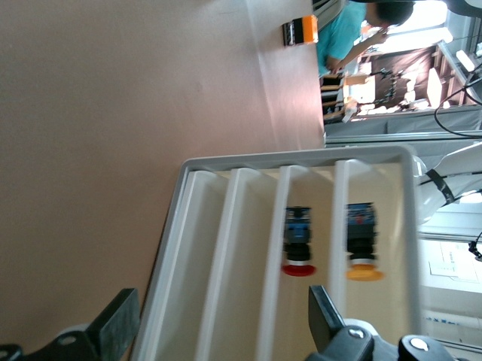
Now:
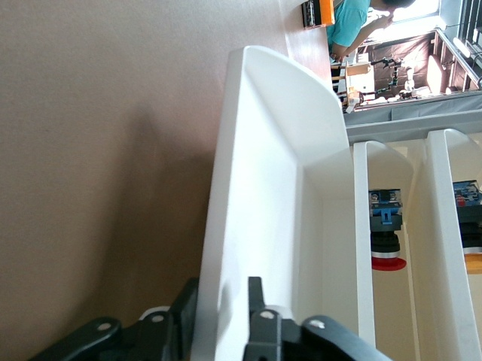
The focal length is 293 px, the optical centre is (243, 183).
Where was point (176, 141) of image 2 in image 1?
[124, 161]
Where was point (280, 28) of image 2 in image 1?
[252, 50]
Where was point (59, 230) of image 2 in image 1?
[7, 232]
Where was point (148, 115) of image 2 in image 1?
[96, 140]
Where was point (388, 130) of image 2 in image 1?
[307, 157]
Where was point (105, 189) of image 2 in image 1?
[51, 201]
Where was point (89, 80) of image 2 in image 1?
[41, 116]
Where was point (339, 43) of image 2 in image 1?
[333, 55]
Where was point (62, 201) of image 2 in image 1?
[10, 211]
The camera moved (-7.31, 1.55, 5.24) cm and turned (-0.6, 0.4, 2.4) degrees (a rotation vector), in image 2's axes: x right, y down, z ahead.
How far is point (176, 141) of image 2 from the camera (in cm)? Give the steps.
Same point in image 1: (124, 161)
Lens distortion: small
Corrected for the turn = (124, 161) rotated by (0.6, -0.4, -2.4) degrees = (121, 163)
Parallax in x = 121 - 176 = -55 px
Pixels from centre = 121 - 243 = -122 px
Depth = (focal length * move right - pixels from centre * move ahead) / parallax = (293 * (-7.31) - (-122) * 5.24) / (-55) = (-2141.83 - (-639.28)) / (-55) = -1502.55 / (-55) = 27.3 cm
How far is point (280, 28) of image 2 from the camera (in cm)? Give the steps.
Same point in image 1: (252, 50)
Lens distortion: small
Corrected for the turn = (252, 50) rotated by (0.6, -0.4, -2.4) degrees = (244, 46)
Parallax in x = 244 - 280 = -36 px
Pixels from centre = 244 - 243 = 1 px
Depth = (focal length * move right - pixels from centre * move ahead) / parallax = (293 * (-7.31) - 1 * 5.24) / (-36) = (-2141.83 - 5.24) / (-36) = -2147.07 / (-36) = 59.6 cm
